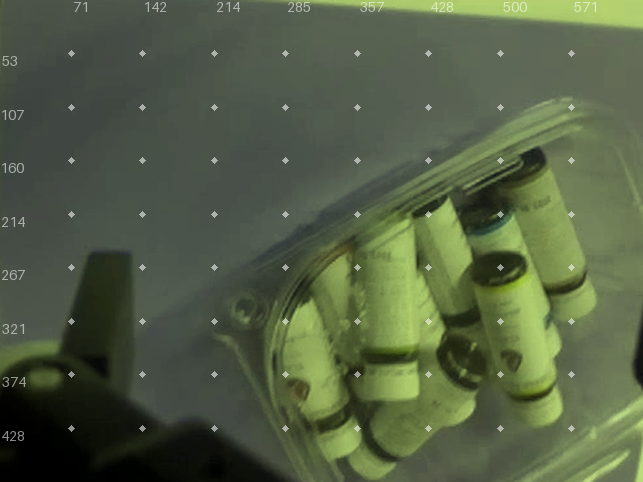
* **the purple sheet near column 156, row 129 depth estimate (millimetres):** 380
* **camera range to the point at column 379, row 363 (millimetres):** 392
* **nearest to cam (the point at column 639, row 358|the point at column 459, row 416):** point at column 639, row 358
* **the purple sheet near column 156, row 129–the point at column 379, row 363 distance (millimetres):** 130
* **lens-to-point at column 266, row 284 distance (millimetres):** 414
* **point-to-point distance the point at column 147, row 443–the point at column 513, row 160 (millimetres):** 348
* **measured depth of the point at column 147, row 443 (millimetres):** 96
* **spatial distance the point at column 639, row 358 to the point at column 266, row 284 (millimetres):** 257
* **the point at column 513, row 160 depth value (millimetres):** 424
